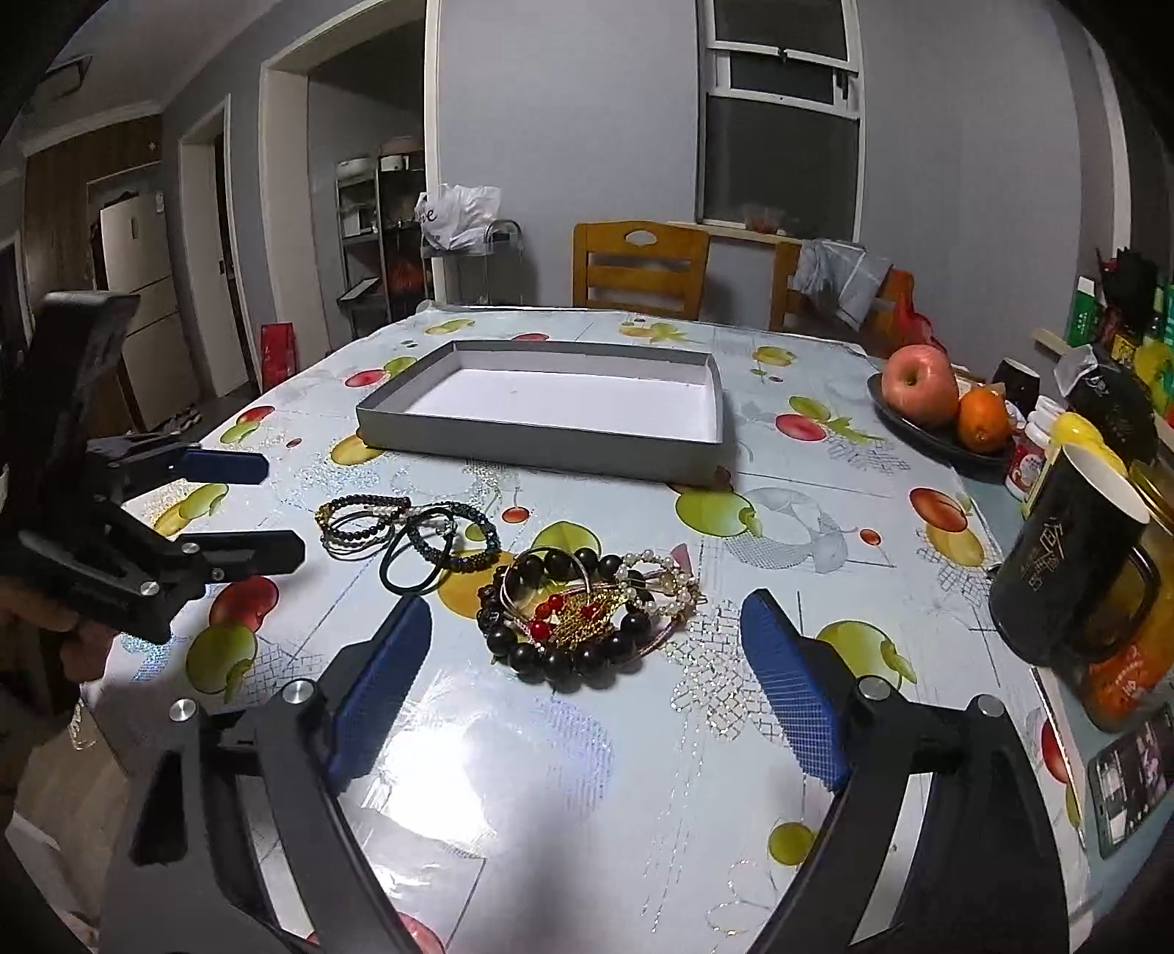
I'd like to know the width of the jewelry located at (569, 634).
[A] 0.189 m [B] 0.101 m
B
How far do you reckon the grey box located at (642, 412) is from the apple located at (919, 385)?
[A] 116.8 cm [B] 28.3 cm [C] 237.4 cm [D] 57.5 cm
B
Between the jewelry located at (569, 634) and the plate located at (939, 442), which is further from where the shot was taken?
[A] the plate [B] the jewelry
A
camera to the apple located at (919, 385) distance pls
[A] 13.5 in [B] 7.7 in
A
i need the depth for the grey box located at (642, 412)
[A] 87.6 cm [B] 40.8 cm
B
